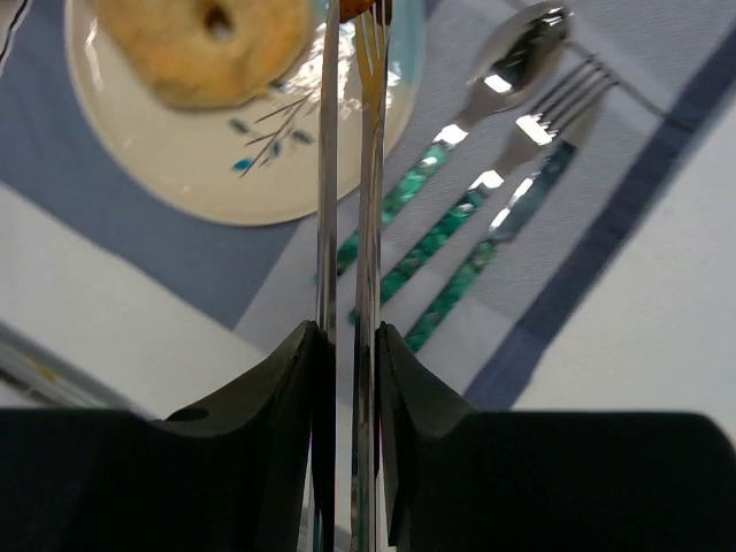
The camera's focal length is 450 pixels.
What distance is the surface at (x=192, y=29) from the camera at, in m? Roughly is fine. 0.23 meters
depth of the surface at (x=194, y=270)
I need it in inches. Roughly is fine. 12 inches
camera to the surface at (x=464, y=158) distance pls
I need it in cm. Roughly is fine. 28 centimeters
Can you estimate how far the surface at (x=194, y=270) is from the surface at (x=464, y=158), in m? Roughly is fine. 0.19 meters
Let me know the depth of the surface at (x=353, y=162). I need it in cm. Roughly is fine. 27 centimeters
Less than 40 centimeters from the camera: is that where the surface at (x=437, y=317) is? yes
